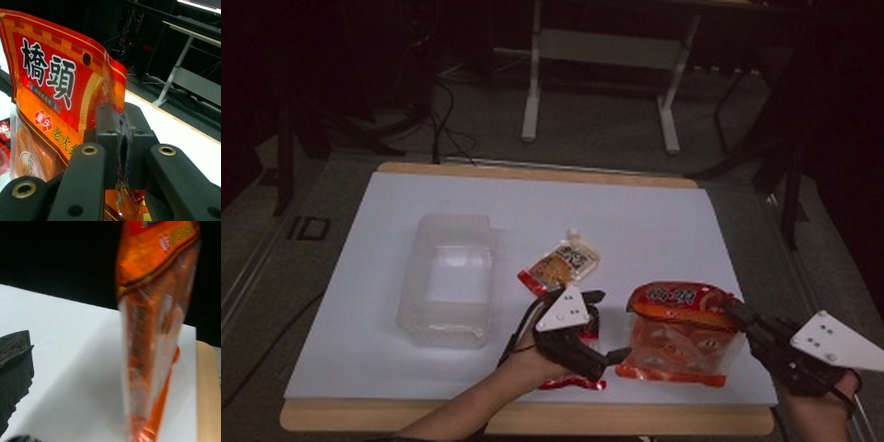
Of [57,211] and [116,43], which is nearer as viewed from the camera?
[57,211]

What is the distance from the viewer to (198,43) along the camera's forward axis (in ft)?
5.756

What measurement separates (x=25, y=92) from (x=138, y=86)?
2.018 meters

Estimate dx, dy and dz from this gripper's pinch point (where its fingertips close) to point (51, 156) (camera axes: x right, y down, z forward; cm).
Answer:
(-4.1, 2.5, 2.1)

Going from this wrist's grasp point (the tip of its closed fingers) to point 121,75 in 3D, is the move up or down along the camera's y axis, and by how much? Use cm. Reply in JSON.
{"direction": "up", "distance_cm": 2.3}

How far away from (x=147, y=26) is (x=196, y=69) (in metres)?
0.603

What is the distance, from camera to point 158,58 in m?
2.050

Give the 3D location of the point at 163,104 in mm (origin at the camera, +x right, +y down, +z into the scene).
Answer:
(502, -57, 1953)

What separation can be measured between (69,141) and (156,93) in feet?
6.638

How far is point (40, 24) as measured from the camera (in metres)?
0.114

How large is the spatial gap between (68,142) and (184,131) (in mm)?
456

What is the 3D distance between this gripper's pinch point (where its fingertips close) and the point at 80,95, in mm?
24

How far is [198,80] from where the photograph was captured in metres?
1.730

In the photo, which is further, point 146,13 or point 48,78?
point 146,13

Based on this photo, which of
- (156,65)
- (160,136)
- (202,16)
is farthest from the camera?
(156,65)

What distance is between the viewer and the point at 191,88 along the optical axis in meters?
1.783

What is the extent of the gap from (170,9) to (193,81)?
612mm

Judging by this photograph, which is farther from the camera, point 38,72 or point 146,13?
point 146,13

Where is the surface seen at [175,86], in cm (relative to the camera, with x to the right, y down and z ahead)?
(68.6, -26.0, 218.3)

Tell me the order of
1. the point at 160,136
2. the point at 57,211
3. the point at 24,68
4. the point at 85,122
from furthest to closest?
the point at 160,136
the point at 24,68
the point at 85,122
the point at 57,211

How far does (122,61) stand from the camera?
6.949ft

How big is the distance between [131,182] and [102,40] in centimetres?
169.9

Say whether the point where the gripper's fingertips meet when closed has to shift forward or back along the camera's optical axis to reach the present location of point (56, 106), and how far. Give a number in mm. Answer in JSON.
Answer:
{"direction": "forward", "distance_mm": 19}

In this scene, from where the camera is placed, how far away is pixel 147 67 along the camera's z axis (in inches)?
71.48

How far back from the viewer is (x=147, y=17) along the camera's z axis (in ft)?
6.280

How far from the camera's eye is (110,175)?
0.080 metres

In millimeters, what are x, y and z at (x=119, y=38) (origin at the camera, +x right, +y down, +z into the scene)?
(78, -665, 1847)
